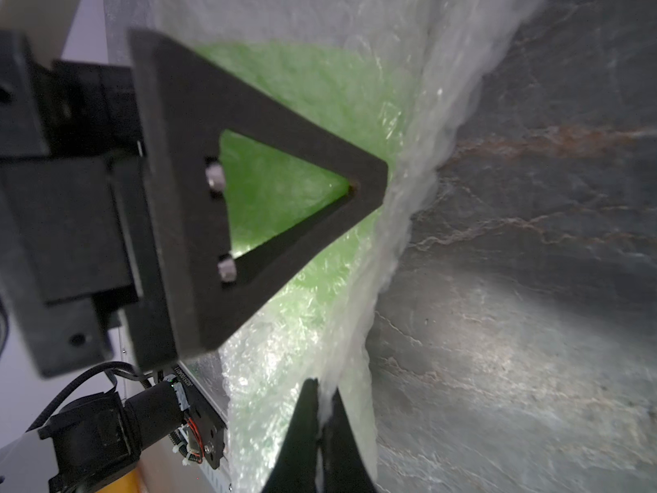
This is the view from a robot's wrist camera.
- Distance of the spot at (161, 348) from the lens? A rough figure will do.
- About 3 in
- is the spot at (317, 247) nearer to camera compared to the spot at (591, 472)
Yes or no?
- Yes
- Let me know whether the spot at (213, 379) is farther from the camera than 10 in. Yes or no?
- Yes
